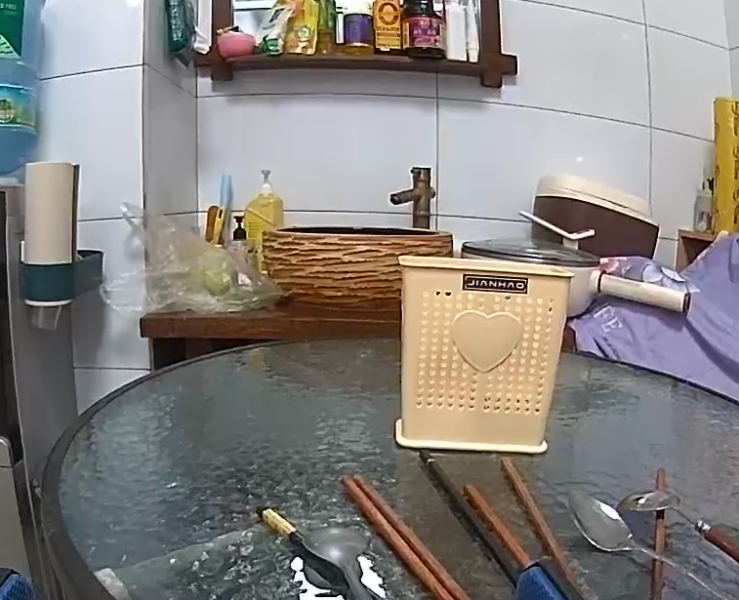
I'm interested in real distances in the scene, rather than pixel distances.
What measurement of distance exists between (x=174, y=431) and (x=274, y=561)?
0.757 ft

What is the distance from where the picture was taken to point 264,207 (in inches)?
54.95

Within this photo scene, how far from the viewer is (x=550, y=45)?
1.431 m

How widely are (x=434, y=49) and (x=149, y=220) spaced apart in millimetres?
753

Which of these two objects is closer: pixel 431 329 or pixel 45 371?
pixel 431 329

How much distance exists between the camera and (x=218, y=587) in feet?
0.957

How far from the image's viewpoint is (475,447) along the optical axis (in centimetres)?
49.7

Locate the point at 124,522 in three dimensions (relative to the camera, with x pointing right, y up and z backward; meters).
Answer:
(-0.159, -0.144, -0.348)

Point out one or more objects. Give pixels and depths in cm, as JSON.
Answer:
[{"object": "dark ladle-type spoon", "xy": [348, 571], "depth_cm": 31.3}]

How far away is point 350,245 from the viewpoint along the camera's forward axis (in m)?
1.057

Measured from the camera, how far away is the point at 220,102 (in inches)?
56.06

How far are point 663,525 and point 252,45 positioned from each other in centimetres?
131.1

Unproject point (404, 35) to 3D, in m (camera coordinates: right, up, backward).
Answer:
(0.100, 0.629, -1.328)

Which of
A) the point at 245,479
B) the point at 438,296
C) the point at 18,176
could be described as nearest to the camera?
the point at 245,479

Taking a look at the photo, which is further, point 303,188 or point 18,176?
point 303,188

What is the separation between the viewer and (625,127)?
1.469 metres

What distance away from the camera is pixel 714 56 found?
56.61 inches

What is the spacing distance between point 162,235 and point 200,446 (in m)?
0.696
